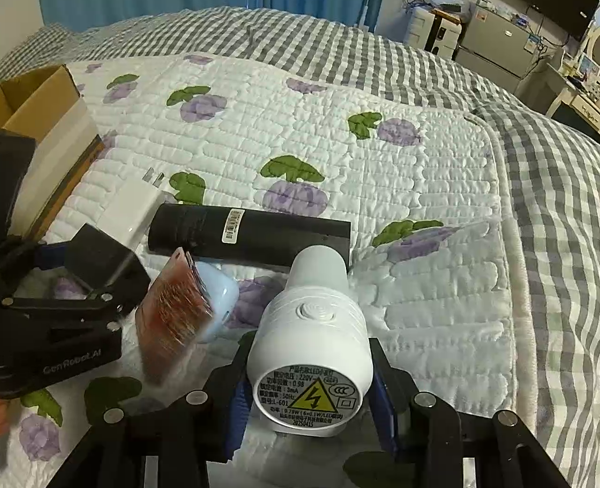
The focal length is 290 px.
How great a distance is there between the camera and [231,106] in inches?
10.25

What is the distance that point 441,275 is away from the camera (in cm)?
12.9

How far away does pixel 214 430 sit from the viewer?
62 millimetres

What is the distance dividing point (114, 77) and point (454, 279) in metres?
0.452

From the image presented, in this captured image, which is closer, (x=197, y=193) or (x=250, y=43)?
(x=197, y=193)

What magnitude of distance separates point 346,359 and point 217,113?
25.8 centimetres

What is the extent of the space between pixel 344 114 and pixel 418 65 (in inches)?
8.37

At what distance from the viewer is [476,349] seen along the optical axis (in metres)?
0.093

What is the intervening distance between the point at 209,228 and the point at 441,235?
149 mm

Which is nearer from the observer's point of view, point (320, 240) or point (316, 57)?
point (320, 240)

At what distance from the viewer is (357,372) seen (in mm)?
81

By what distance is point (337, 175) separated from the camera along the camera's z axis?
0.236 metres

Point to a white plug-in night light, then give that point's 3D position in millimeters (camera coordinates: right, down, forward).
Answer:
(312,325), at (4, 25, 87)

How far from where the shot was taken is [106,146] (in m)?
0.237

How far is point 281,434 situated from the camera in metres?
0.106

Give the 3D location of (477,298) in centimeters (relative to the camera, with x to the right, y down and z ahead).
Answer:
(7.9, 2.3, 10.9)

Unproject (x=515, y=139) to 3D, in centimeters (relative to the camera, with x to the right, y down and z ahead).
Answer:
(19.9, -10.4, 20.2)

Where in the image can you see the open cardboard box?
[31,96]

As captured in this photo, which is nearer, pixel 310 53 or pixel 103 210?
pixel 103 210
